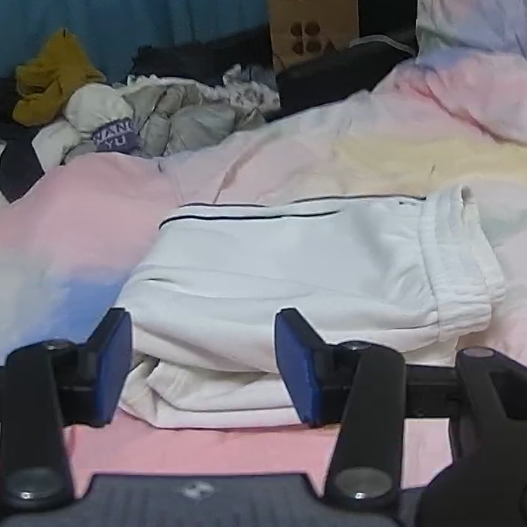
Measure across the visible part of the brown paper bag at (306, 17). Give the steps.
Real size ~ 29.5 cm
Edge pixels: (269, 23), (357, 11)
Apparent size = sqrt((357 - 269)**2 + (23 - 11)**2) = 89 px
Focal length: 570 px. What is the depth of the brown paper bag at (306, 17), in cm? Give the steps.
Distance from the camera = focal length * real size / apparent size = 570 * 29.5 / 89 = 188.9 cm
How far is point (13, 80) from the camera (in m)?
1.58
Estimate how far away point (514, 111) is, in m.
0.72
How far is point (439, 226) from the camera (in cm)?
42.1
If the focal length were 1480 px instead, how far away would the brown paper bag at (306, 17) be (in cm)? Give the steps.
Distance from the camera = focal length * real size / apparent size = 1480 * 29.5 / 89 = 490.6 cm
